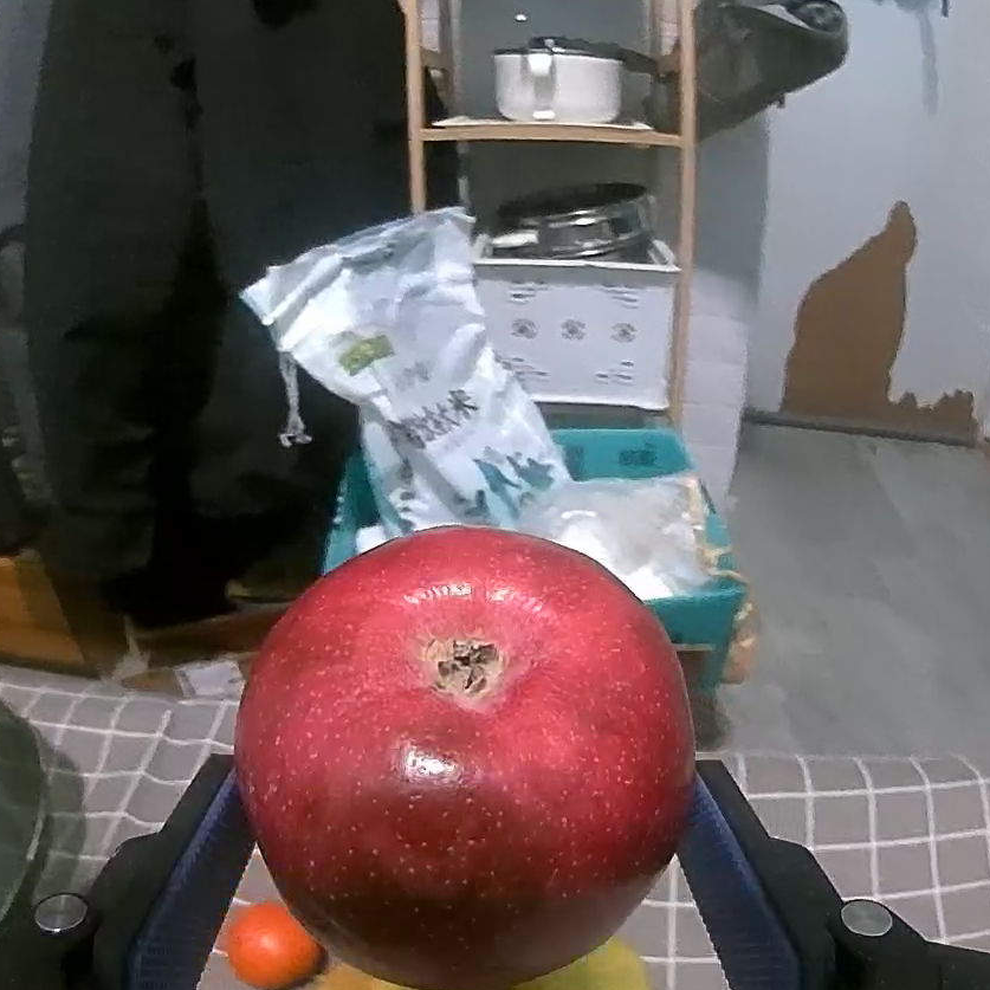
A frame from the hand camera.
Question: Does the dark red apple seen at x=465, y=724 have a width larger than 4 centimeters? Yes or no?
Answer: yes

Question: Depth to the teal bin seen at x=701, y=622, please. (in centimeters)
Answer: 58.2 centimeters

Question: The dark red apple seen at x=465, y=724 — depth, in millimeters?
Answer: 85 millimeters

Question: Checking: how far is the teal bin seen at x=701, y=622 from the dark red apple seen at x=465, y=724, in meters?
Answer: 0.535 meters

